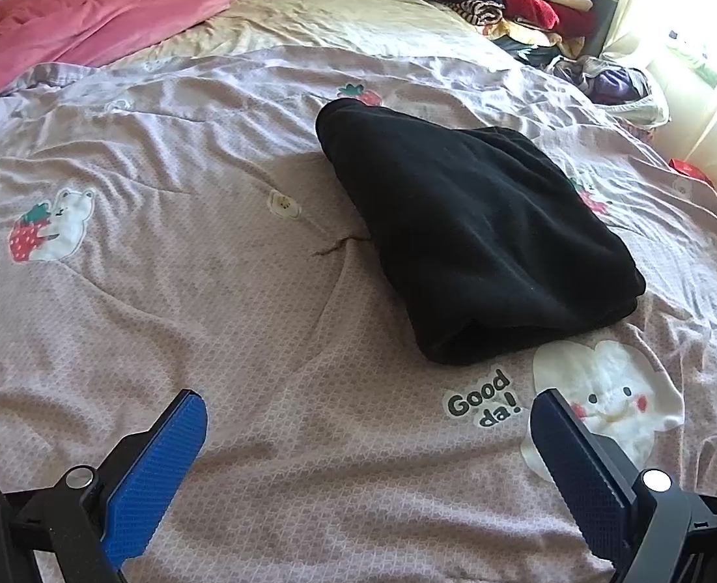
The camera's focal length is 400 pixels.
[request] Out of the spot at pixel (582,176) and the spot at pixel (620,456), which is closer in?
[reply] spot at pixel (620,456)
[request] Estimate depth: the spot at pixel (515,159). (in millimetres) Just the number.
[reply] 302
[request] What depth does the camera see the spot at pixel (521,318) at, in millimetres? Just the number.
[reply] 208
